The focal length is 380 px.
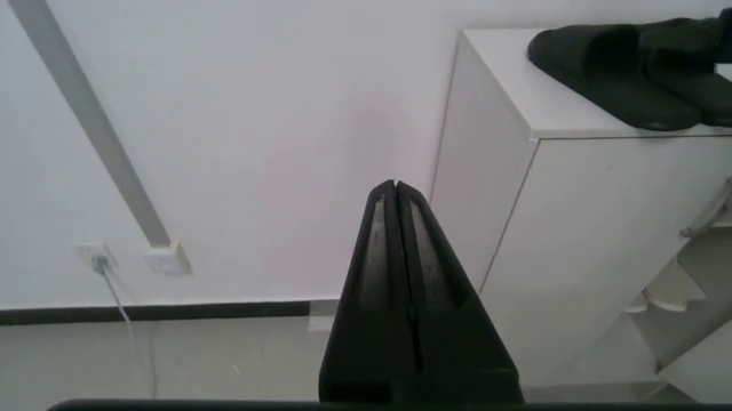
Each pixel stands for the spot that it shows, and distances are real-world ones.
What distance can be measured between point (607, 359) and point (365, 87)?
2.534 feet

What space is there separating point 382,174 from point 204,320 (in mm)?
651

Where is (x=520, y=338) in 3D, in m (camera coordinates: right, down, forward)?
(0.249, 0.203, 0.594)

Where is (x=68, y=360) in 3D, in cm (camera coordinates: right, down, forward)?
(-72.9, 36.8, 91.8)

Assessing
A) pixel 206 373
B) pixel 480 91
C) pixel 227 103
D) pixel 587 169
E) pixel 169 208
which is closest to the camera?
pixel 587 169

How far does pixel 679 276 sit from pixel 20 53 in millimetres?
1141

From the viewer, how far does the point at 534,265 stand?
1.471ft

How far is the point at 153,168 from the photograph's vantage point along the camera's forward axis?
654mm

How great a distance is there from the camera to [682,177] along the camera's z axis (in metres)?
0.37

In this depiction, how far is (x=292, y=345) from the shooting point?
0.95 metres

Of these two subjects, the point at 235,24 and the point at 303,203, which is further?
the point at 303,203

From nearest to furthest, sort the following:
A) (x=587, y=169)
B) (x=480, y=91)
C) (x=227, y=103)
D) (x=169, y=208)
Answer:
(x=587, y=169), (x=480, y=91), (x=227, y=103), (x=169, y=208)

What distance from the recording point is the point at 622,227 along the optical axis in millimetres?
413

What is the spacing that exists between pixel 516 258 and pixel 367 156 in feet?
1.05

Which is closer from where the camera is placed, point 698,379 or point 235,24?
point 235,24

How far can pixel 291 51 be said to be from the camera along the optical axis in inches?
20.84

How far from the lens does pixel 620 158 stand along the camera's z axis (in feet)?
1.12

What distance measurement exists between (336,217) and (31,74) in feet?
1.71

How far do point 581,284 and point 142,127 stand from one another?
0.69 meters

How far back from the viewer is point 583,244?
1.406 ft

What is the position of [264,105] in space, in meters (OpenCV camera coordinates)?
(-0.155, -0.165, 0.583)

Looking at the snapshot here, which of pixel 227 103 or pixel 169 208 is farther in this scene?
pixel 169 208

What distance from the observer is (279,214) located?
0.75 m
